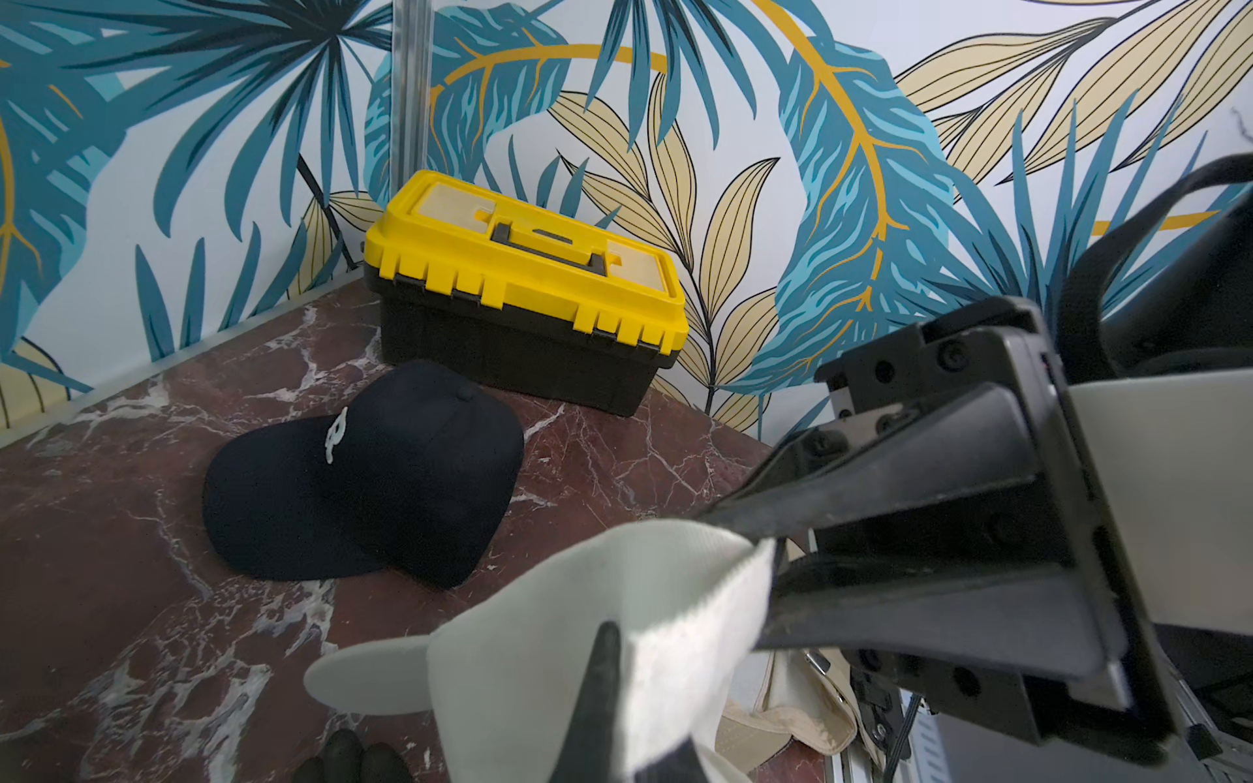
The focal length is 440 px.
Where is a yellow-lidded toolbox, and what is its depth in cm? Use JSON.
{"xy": [524, 297], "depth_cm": 47.4}
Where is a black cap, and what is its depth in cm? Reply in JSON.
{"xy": [363, 491], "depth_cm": 34.6}
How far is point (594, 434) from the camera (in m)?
0.58
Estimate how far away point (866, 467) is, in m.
0.09
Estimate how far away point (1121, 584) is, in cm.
10.1
